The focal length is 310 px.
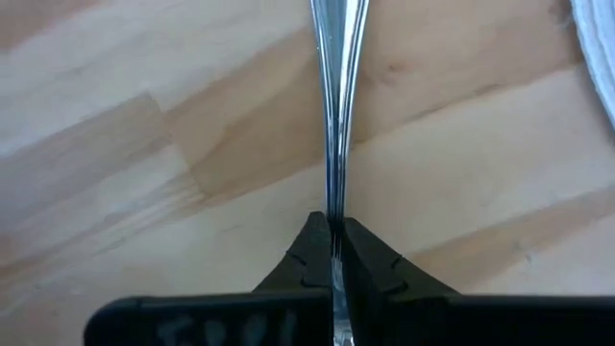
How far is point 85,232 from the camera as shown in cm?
11.6

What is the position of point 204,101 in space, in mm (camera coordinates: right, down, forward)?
(-34, -24, 100)

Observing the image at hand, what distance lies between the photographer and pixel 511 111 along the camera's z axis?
0.321 ft

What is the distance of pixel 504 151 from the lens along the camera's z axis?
10.2 centimetres

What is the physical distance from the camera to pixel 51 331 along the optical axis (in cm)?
13.1

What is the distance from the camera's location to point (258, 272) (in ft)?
0.39

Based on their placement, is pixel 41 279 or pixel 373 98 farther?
pixel 41 279

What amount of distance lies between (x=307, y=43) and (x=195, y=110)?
4.1 centimetres

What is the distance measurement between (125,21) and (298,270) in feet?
0.29

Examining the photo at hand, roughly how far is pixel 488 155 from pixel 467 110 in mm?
17

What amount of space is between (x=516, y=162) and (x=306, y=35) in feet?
0.26

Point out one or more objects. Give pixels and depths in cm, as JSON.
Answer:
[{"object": "silver utensil", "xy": [336, 106], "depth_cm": 9.7}]

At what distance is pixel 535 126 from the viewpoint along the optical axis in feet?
0.33

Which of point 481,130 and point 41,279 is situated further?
point 41,279

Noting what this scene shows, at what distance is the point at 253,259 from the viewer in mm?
117

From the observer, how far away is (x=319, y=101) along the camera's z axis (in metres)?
0.10

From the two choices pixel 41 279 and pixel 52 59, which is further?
pixel 41 279

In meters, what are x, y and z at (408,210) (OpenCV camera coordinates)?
(0.035, 0.012, 0.109)
